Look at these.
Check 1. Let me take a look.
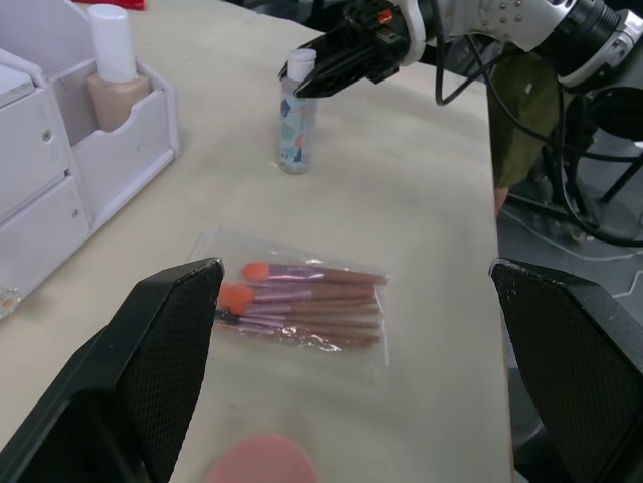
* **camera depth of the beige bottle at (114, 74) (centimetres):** 28.1
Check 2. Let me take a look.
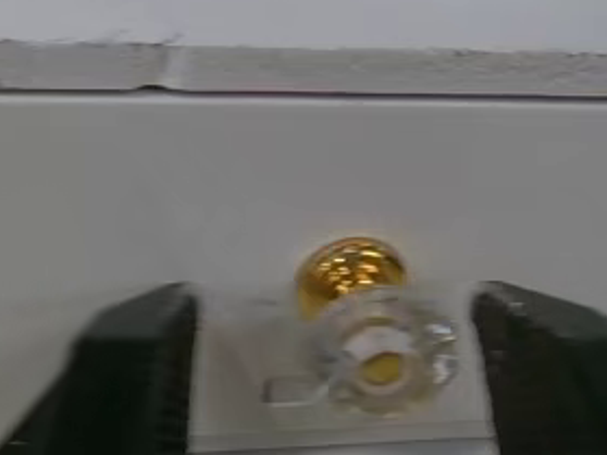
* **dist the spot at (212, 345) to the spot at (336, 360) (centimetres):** 1.5
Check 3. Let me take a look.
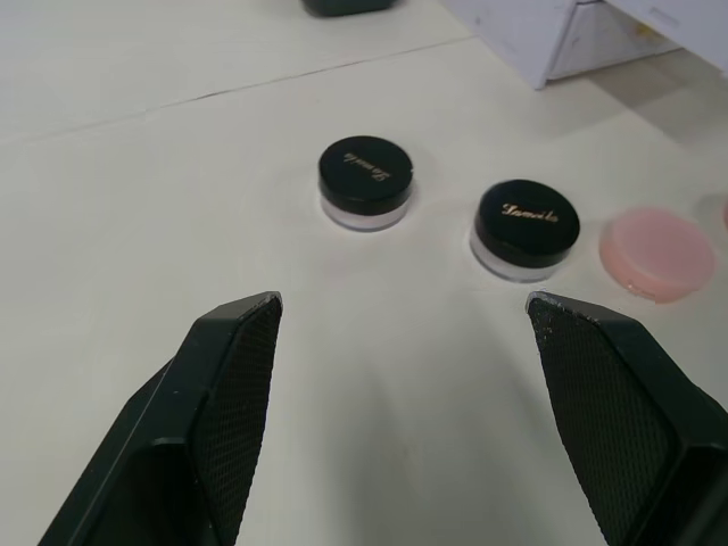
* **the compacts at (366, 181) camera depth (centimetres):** 24.0
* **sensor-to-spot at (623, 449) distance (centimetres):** 6.6
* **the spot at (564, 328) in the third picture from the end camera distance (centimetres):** 7.1
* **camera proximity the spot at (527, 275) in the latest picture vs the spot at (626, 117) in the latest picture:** spot at (527, 275) in the latest picture
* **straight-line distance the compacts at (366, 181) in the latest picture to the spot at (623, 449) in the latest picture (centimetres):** 19.2
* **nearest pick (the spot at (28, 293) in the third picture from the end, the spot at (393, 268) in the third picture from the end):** spot at (28, 293) in the third picture from the end
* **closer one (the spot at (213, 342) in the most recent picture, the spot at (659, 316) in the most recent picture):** spot at (213, 342) in the most recent picture
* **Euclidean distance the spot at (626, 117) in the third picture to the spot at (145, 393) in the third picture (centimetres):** 36.1
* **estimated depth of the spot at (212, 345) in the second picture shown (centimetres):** 10.3
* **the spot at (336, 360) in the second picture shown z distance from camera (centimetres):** 10.3
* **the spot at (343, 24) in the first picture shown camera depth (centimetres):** 32.5
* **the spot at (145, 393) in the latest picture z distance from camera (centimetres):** 6.3
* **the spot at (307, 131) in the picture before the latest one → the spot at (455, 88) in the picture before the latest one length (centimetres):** 1.8
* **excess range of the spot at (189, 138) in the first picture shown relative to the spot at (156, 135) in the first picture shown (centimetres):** 8.6
